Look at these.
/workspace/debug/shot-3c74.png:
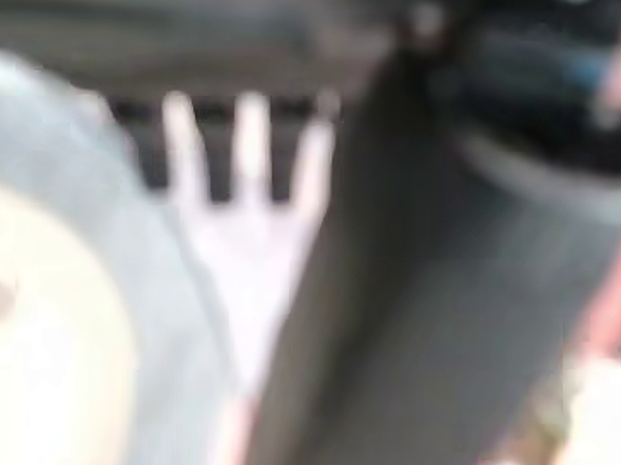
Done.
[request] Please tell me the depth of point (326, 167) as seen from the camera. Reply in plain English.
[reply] 7.3 centimeters or so.
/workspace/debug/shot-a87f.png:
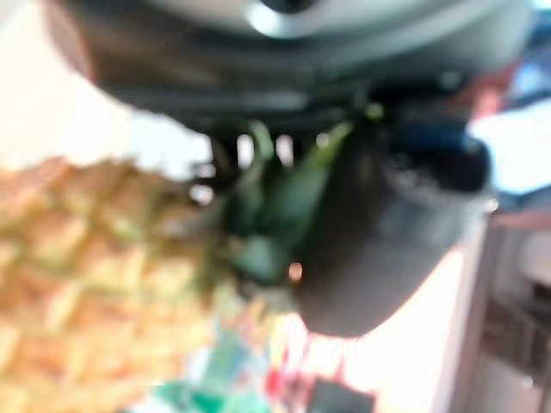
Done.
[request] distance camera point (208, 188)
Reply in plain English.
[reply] I'd say 10.0 centimeters.
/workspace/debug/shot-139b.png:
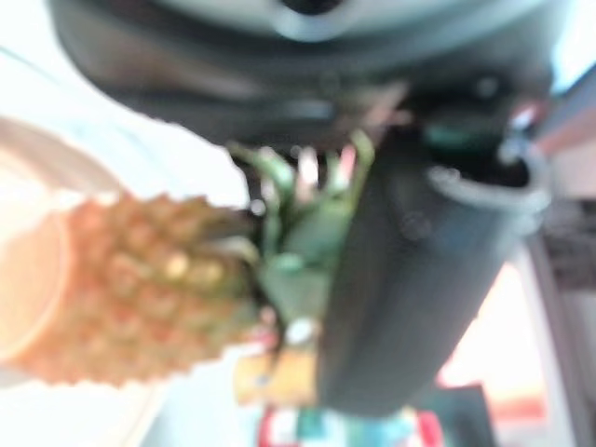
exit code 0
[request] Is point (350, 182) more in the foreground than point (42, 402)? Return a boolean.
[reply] true
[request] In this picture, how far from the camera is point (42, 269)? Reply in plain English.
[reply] It's 10.2 centimeters away.
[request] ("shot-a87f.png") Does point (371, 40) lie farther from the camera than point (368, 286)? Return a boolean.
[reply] false
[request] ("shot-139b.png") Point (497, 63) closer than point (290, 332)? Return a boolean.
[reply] true
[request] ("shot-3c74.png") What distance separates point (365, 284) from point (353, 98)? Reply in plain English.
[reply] Approximately 2.6 centimeters.
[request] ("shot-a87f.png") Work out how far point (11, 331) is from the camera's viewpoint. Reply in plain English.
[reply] 7.0 centimeters from the camera.
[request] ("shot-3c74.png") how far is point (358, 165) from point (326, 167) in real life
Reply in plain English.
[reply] Around 1.3 centimeters.
